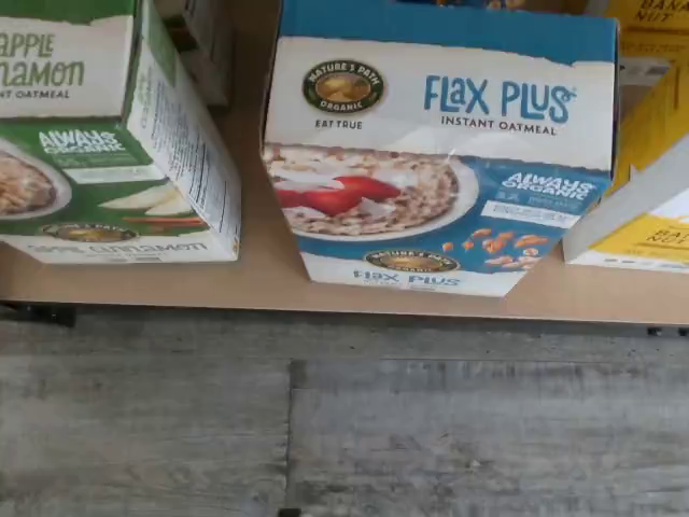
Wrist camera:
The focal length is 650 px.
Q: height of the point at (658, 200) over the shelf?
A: about 14.0 centimeters
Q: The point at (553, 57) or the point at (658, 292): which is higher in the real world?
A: the point at (553, 57)
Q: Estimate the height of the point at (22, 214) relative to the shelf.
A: about 11.7 centimeters
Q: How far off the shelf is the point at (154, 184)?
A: about 14.9 centimeters
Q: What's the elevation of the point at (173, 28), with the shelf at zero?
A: about 9.9 centimeters
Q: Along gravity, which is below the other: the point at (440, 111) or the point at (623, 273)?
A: the point at (623, 273)
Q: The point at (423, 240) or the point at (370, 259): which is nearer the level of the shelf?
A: the point at (370, 259)
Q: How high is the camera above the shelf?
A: about 41.7 centimeters
